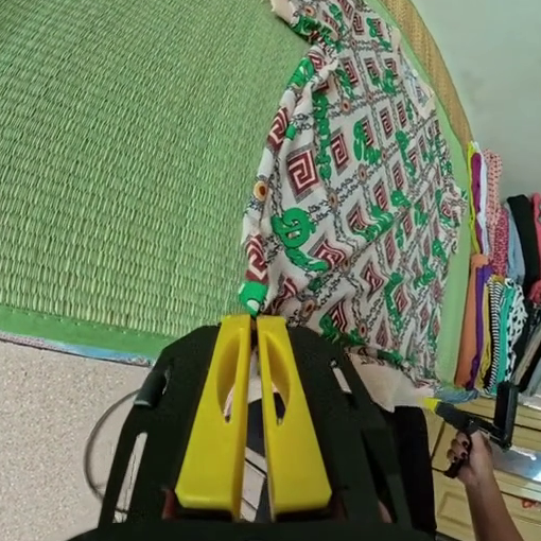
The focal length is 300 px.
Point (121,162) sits 200 millimetres from the camera.
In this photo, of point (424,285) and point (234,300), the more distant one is point (424,285).
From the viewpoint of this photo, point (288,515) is 52 millimetres away.
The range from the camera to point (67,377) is 701 millimetres.
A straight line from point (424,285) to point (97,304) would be 629 millimetres long.
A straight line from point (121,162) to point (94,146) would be 23 millimetres long.
